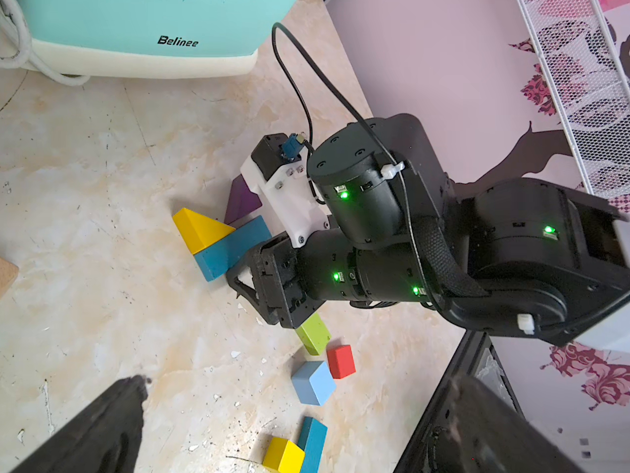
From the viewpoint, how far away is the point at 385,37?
2.191 ft

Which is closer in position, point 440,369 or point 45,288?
point 45,288

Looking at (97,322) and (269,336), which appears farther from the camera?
(269,336)

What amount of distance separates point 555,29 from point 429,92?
0.671ft

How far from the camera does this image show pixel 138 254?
0.952 ft

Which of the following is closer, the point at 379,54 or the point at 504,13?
the point at 504,13

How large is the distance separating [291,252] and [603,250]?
196 millimetres

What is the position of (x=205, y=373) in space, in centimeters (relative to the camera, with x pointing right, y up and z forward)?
(-10.3, -11.8, 30.9)

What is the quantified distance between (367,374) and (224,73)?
1.349 ft

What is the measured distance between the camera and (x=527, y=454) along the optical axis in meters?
0.074

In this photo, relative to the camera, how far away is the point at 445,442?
49.9cm

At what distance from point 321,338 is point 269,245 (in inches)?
6.53

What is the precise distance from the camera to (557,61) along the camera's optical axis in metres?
0.538

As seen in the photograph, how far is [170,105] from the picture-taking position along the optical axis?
0.348 metres

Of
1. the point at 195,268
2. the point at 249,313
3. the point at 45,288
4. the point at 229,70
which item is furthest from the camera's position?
the point at 229,70

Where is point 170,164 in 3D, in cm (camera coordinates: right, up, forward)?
(-15.2, 7.2, 33.3)

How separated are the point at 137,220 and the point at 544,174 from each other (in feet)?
2.143

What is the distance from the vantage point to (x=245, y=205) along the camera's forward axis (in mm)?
356

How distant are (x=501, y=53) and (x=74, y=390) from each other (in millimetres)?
726

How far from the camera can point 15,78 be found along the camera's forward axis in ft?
0.819

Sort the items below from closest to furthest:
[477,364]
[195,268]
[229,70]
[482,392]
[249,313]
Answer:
[482,392]
[195,268]
[249,313]
[229,70]
[477,364]

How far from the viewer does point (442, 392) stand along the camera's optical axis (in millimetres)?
575

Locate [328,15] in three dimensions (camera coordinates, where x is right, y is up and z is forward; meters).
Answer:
(0.027, 0.435, 0.668)
